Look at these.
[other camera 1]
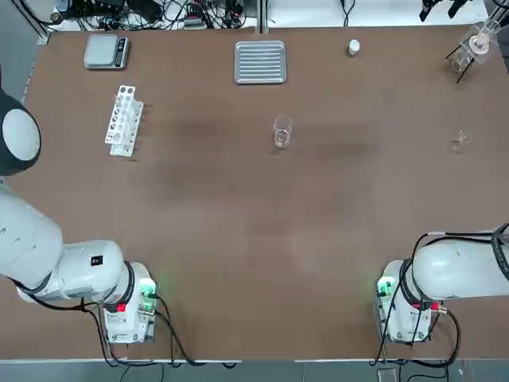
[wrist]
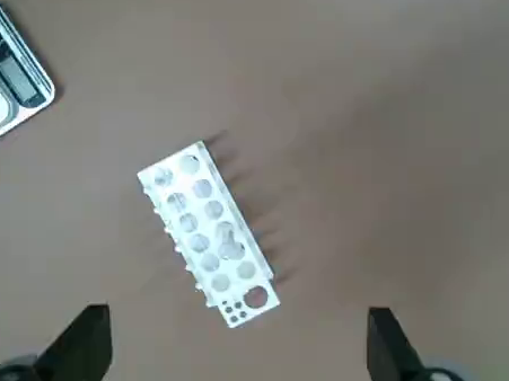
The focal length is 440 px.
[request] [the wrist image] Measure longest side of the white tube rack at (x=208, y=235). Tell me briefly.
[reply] Probably 22.1 centimetres.
